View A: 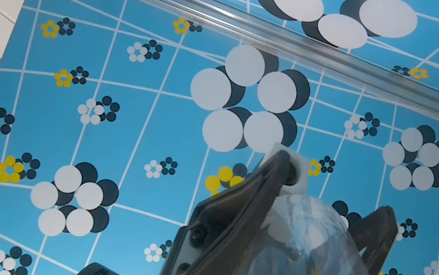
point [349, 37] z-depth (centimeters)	62.6
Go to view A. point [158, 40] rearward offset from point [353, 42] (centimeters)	10.3
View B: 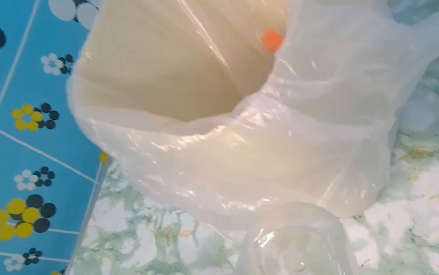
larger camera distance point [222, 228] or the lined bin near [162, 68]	lined bin near [162, 68]
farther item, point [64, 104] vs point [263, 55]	point [64, 104]
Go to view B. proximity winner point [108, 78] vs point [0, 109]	point [108, 78]
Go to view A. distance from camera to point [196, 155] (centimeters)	68.7
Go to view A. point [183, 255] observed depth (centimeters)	16.7
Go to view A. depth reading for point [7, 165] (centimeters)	73.3
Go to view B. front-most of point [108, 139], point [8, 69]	point [108, 139]
